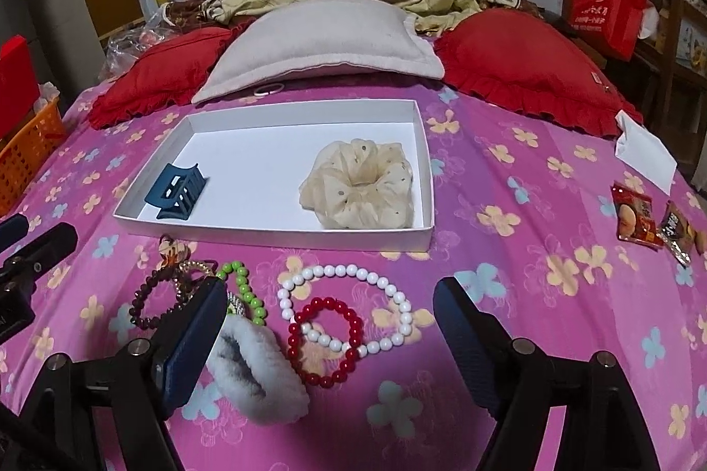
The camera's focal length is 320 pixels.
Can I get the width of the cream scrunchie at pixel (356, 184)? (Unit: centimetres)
10 centimetres

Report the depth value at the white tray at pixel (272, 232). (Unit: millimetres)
261 millimetres

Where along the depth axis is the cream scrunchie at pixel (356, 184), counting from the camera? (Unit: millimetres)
292 millimetres

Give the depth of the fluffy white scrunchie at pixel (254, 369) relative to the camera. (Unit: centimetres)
16 centimetres

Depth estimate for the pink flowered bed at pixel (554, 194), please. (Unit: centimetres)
27 centimetres

